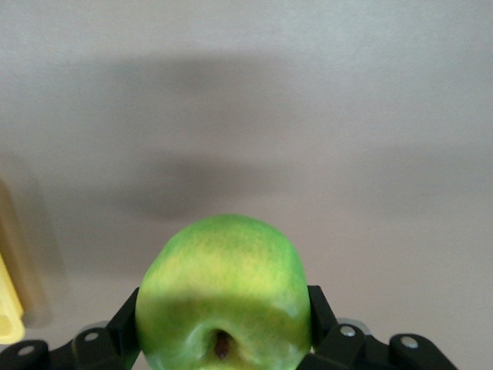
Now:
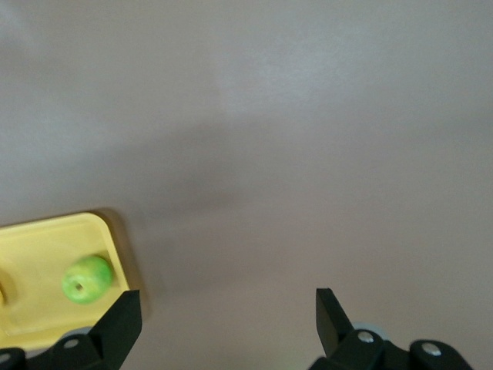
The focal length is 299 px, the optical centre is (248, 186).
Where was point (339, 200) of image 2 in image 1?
[354, 230]
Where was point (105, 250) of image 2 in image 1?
out of view
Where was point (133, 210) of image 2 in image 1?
[22, 177]
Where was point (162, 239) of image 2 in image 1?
[68, 229]
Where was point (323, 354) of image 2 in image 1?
on the gripper
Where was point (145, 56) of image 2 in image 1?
out of view
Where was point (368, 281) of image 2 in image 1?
hidden
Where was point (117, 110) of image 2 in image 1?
out of view
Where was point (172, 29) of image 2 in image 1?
out of view
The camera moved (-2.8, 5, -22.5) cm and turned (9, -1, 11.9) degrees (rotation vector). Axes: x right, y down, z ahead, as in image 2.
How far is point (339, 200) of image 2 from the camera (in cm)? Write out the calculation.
Same point in image 1: (354, 230)
Lens distortion: small
Without the rotation = (354, 230) rotated by (-9, 1, -11.9) degrees = (375, 255)
Disparity in y = 255 - 200 = 55 px
Pixels from centre = 255 - 186 = 69 px
Depth = (focal length × move down - pixels from centre × move ahead) / disparity = (299 × 5 - 69 × (-22.5)) / 55 = (1495 - (-1552.5)) / 55 = 3047.5 / 55 = 55.4 cm
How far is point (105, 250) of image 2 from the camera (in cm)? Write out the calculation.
Same point in image 1: out of view, so can't triangulate
Depth by eye ≈ 57.8 cm
